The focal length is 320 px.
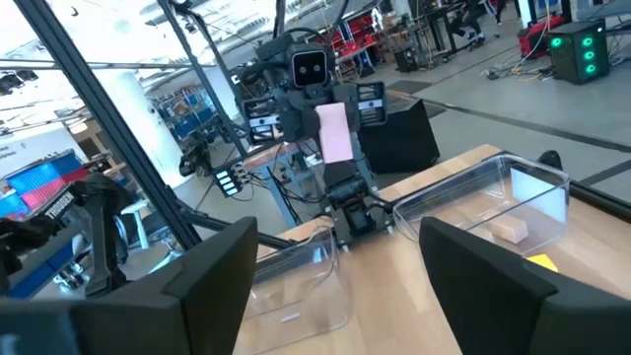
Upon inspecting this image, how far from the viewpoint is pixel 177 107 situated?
4.787 metres

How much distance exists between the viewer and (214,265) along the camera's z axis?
2.71 inches

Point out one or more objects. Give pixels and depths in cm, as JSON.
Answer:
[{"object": "tan block", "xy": [509, 230], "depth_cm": 51.5}]

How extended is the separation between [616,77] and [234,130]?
3.206 m

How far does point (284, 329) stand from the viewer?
0.561m

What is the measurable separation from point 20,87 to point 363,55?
5.137 m

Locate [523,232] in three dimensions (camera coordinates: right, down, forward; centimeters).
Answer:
(33.9, 9.4, 51.2)

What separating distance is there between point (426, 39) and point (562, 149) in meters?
4.069

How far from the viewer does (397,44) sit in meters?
5.611

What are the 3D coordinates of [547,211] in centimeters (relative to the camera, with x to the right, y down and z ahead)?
(35.8, 5.7, 48.2)

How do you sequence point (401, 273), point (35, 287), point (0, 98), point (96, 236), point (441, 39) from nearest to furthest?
1. point (401, 273)
2. point (96, 236)
3. point (35, 287)
4. point (0, 98)
5. point (441, 39)

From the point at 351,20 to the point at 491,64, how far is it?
240.0 cm

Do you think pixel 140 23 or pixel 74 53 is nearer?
pixel 74 53

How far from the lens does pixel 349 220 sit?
0.717 m

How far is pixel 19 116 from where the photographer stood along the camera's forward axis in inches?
160.89

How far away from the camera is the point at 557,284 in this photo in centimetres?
6.1

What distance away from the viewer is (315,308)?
56.6 cm

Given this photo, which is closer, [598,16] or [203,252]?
[203,252]
